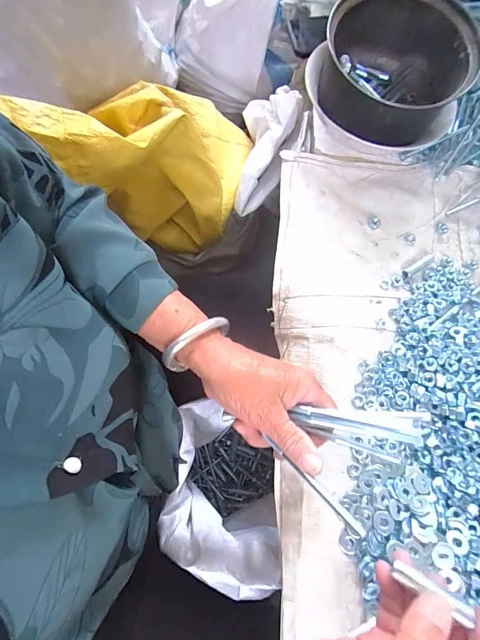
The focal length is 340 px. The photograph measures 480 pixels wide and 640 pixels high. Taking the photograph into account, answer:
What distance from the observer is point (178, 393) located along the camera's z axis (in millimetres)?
464

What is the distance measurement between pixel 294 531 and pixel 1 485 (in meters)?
0.262

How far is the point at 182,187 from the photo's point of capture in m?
0.515

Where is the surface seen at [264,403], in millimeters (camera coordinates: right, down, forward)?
(20, 65, 267)

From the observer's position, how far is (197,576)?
1.210 feet

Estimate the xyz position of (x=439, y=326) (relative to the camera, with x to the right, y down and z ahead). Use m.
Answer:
(0.227, 0.007, 0.384)

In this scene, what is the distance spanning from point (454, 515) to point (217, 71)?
811 millimetres

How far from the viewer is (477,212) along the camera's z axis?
1.446 ft

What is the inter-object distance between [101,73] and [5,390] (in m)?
0.468

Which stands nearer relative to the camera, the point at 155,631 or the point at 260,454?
the point at 155,631

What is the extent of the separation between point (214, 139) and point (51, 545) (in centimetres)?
55.1

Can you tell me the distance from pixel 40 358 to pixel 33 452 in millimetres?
57

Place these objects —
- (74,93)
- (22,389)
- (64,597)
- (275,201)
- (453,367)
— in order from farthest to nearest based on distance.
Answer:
(275,201) → (74,93) → (453,367) → (64,597) → (22,389)

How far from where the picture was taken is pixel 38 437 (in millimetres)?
206

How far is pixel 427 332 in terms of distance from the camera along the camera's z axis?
1.247 feet

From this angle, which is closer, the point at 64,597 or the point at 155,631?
the point at 64,597

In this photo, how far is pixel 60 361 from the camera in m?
0.233

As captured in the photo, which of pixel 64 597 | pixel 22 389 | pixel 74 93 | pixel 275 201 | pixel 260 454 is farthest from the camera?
pixel 260 454

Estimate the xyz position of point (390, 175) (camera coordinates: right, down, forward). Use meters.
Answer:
(0.203, -0.195, 0.452)

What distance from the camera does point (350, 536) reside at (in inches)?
12.83

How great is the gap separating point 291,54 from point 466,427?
28.39 inches

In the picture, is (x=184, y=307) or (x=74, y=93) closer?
(x=184, y=307)

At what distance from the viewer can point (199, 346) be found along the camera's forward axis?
0.925 feet
